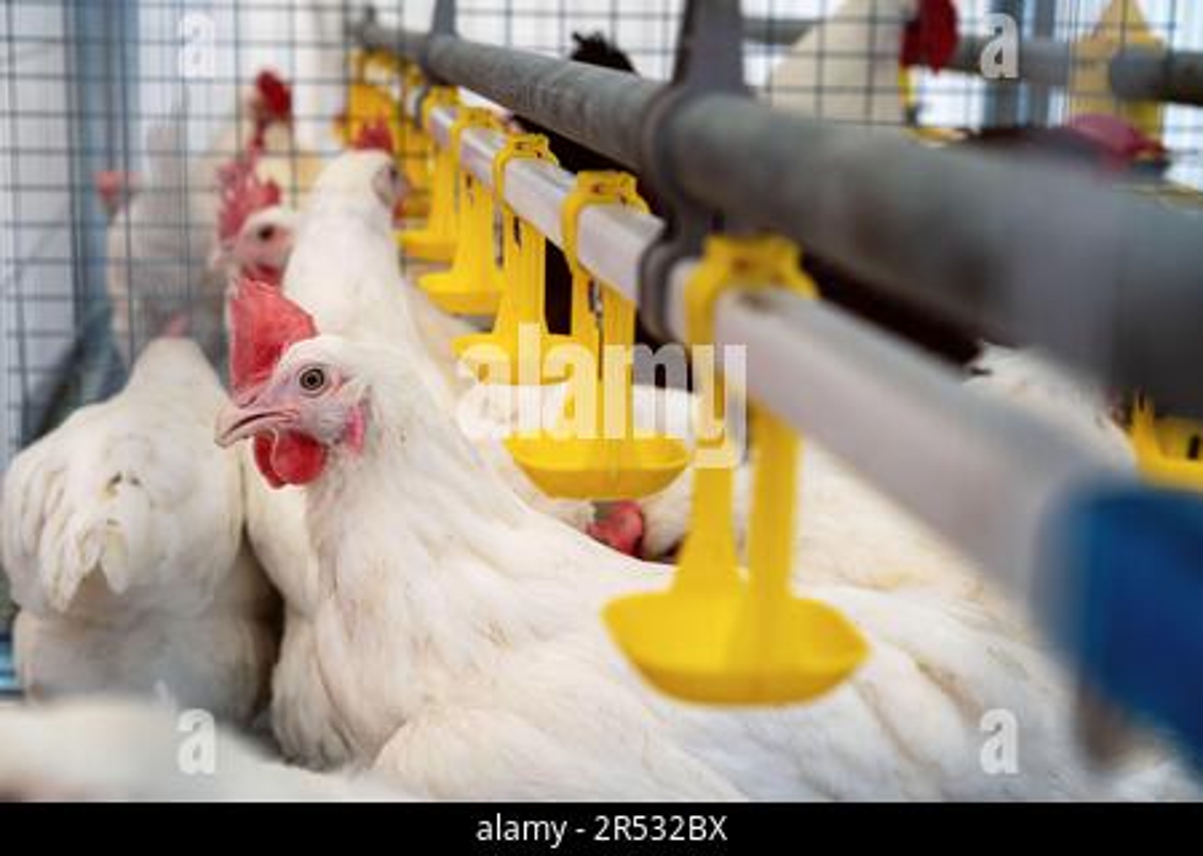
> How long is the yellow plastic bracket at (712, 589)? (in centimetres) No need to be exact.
Around 12 cm, longest side.
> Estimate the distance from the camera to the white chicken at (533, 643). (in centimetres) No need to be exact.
Close to 106 cm.
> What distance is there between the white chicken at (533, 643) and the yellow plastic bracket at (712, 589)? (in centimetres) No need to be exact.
That's roughly 33 cm.
